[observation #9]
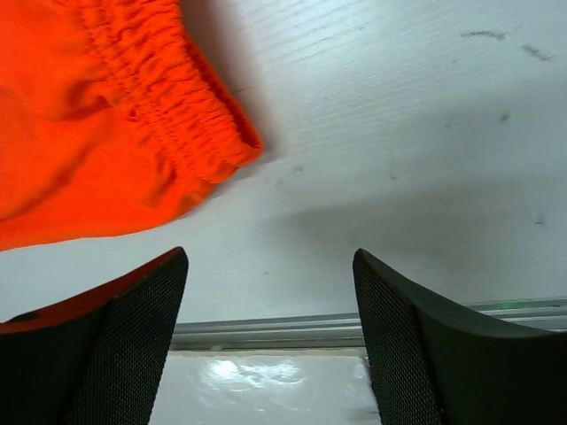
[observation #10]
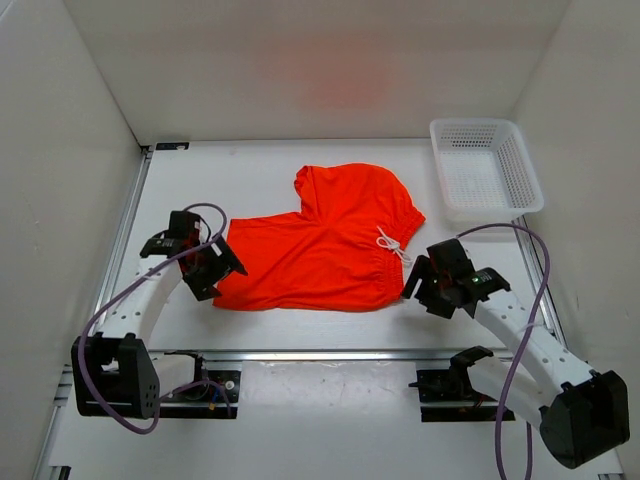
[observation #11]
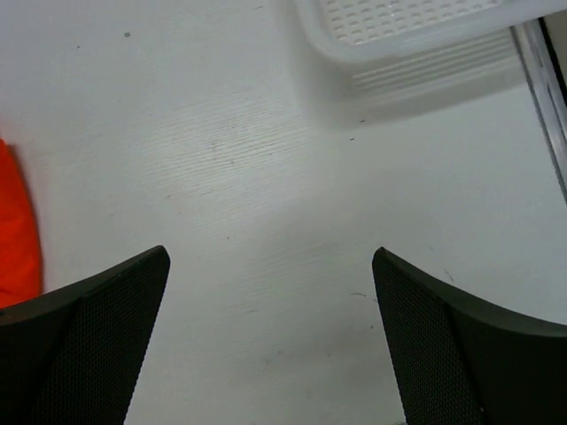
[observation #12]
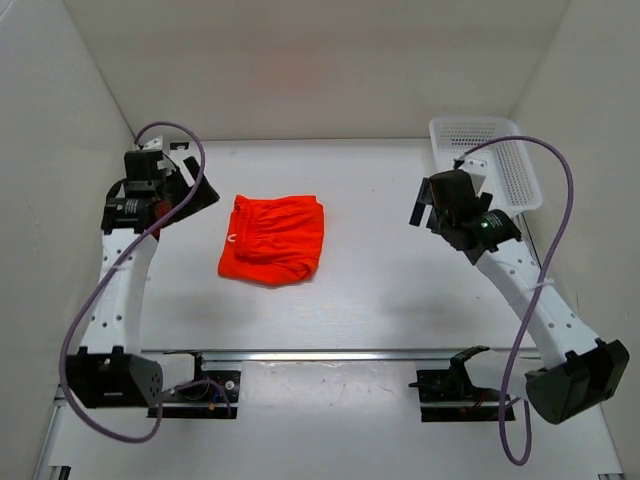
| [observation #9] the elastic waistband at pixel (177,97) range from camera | 158 millimeters |
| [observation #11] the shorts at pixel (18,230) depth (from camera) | 359 millimeters |
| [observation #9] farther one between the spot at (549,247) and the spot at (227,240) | The spot at (227,240) |
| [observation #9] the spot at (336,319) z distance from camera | 236 millimeters |
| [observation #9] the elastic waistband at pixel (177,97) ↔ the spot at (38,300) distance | 307 millimeters |
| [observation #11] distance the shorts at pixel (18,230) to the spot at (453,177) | 456 millimeters |
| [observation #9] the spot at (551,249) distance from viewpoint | 170 millimeters |
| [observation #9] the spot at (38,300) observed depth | 346 millimeters |
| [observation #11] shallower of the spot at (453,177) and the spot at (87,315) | The spot at (87,315) |
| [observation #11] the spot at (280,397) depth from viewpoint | 362 millimeters |
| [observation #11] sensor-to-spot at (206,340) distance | 365 millimeters |
